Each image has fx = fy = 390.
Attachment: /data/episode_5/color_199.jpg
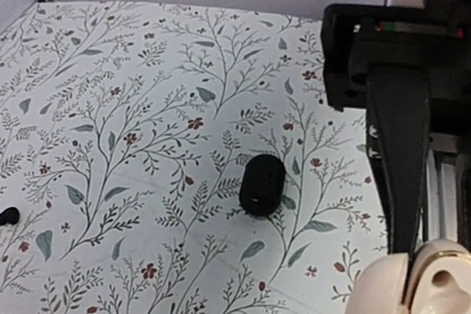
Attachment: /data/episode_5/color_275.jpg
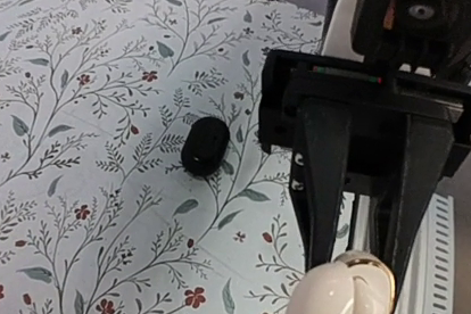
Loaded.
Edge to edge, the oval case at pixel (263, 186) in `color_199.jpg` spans 3.8 cm.
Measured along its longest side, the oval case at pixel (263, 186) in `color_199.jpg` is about 6.3 cm.
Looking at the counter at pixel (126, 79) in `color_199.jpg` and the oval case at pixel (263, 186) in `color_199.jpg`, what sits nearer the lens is the oval case.
